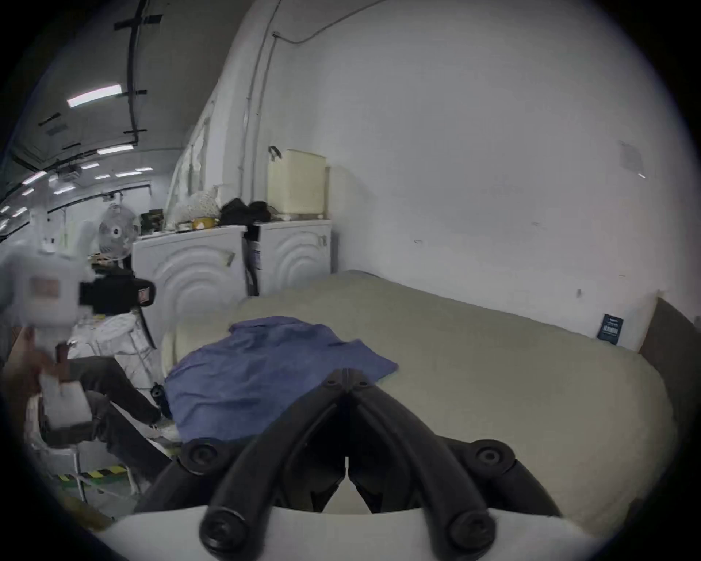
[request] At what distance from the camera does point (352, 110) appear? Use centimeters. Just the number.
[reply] 120.1
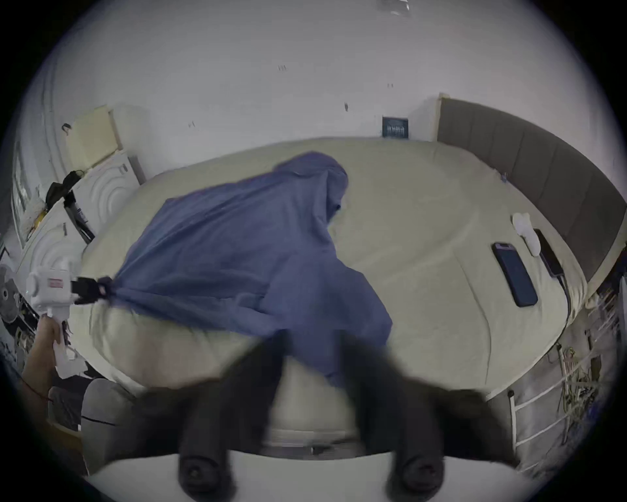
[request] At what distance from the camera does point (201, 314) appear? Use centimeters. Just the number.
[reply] 21.1
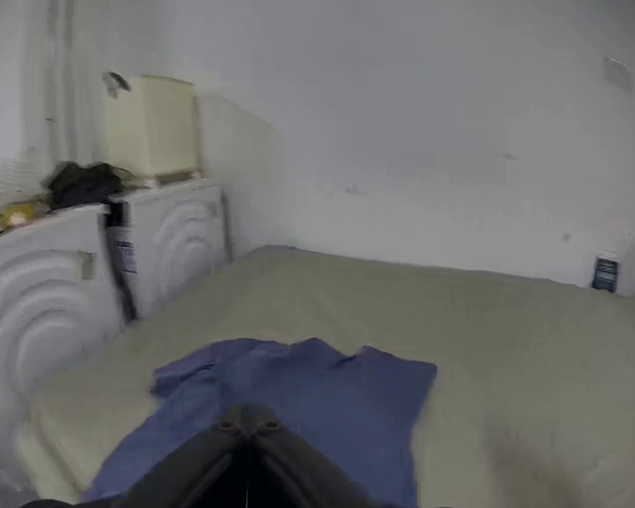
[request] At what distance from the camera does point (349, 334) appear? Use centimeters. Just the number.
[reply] 65.3
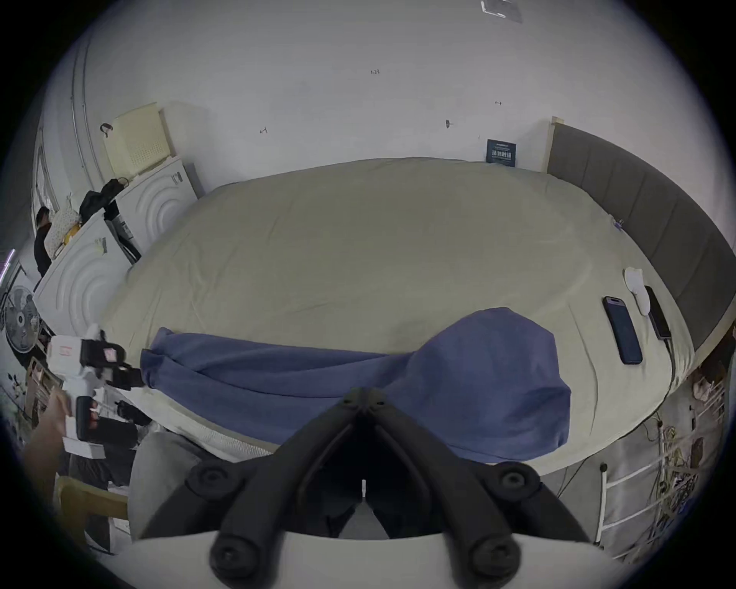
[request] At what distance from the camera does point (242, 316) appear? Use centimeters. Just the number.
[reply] 32.5
